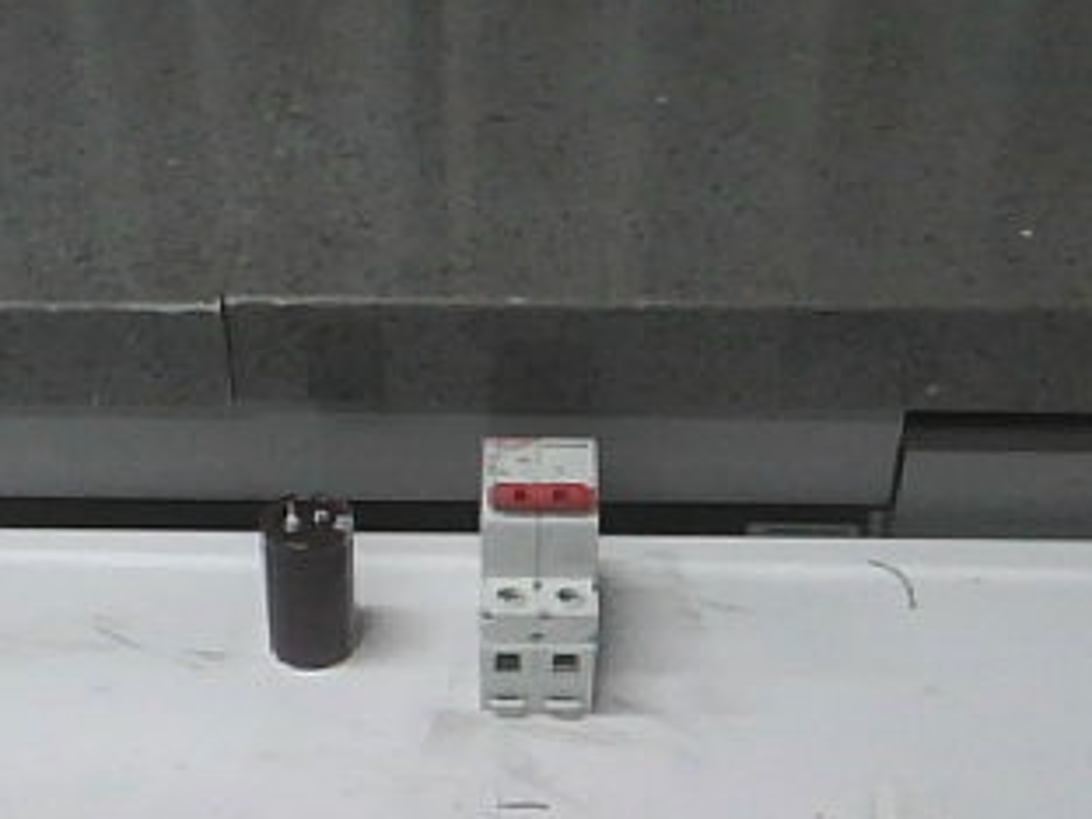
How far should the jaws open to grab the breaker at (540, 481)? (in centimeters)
3.6 centimeters

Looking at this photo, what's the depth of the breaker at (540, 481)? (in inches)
20.8 inches

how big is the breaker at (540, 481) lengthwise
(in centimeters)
8.5 centimeters

